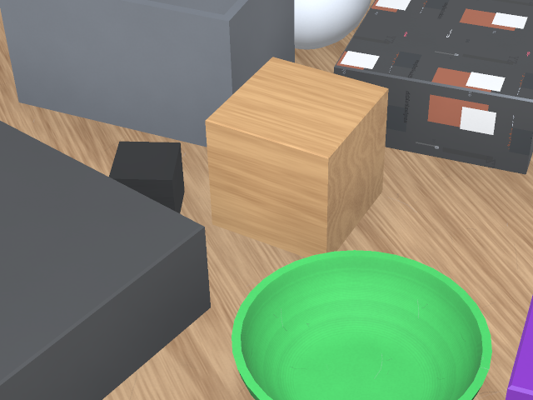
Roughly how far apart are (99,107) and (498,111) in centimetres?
18.0

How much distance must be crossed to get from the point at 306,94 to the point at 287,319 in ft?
0.302

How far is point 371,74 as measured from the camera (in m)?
0.453

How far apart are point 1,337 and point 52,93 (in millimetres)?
191

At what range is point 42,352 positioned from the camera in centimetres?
32.6

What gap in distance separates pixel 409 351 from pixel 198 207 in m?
0.118

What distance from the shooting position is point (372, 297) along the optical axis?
383mm

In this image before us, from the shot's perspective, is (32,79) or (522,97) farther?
(32,79)

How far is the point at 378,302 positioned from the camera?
382mm

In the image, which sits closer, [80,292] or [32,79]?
[80,292]

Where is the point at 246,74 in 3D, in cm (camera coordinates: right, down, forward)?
(-0.9, -5.5, 46.3)

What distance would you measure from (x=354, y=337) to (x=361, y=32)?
6.30 inches

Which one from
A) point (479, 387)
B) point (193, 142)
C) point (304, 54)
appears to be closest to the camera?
point (479, 387)

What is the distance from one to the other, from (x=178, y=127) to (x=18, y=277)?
14.5 centimetres

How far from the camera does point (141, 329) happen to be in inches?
14.35

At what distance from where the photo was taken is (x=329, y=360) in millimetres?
370

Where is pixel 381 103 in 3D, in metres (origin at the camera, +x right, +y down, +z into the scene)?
(0.045, -0.037, 0.414)

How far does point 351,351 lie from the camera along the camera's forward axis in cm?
37.3

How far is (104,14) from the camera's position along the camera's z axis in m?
0.456

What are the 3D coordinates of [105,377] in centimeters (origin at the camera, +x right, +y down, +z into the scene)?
(-5.4, 6.0, 35.9)

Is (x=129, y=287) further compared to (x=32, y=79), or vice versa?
(x=32, y=79)

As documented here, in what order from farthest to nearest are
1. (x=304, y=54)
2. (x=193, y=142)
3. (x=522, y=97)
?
(x=304, y=54)
(x=193, y=142)
(x=522, y=97)

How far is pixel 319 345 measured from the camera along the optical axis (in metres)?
0.375
